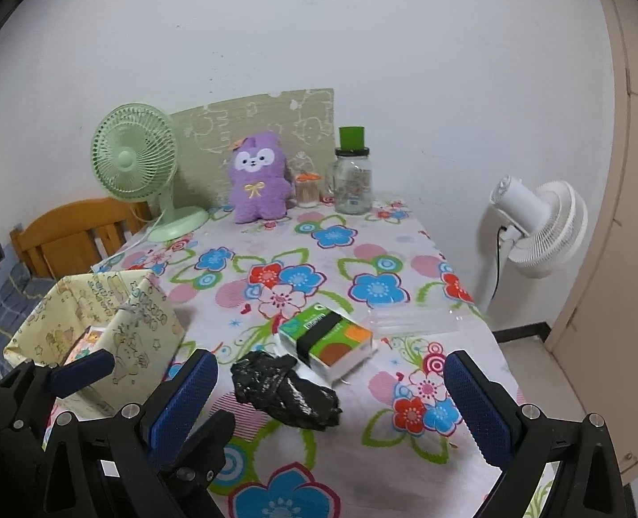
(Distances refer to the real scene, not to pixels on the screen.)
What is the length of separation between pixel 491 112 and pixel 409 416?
762 millimetres

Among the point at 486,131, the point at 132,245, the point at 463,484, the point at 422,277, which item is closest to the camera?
the point at 463,484

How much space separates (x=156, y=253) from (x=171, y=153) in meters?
0.21

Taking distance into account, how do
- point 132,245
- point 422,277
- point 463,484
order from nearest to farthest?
point 463,484 → point 422,277 → point 132,245

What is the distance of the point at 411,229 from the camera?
509 millimetres

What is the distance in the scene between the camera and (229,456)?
17.7cm

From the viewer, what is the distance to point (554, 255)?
457 mm

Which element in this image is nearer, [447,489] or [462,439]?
[447,489]

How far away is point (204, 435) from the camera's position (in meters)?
0.09

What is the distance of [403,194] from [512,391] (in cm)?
59.1

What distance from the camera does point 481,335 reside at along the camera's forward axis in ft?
0.88

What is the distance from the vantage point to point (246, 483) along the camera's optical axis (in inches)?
6.13

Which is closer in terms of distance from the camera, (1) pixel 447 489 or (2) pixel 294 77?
(1) pixel 447 489

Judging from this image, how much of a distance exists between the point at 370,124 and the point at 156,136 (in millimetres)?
485

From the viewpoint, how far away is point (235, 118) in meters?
0.60

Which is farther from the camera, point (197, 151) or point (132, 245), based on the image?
point (197, 151)

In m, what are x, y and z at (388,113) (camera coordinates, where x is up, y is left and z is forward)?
(0.363, -0.166, 0.595)

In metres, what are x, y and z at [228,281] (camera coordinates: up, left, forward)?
(-0.033, 0.137, 0.399)

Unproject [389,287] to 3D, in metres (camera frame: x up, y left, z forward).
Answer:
(-0.037, -0.096, 0.361)

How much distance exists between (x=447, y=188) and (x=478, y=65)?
38.0 cm

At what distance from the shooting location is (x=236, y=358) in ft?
0.89

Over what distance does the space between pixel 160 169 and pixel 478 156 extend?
0.79m

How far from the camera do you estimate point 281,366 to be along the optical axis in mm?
216
